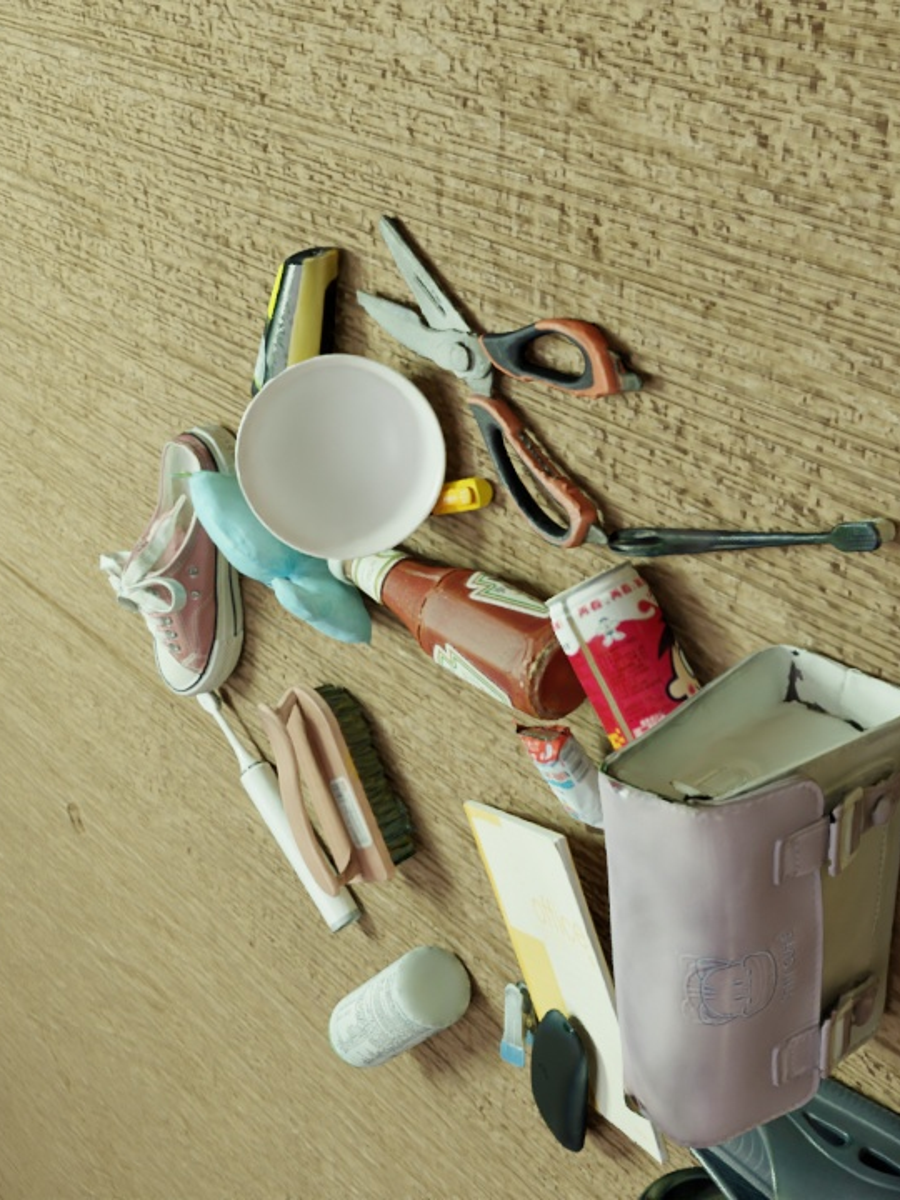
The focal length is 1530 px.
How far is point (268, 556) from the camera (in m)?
0.960
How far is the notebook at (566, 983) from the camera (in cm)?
93.9
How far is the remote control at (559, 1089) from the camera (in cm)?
97.6
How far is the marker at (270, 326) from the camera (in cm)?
96.5
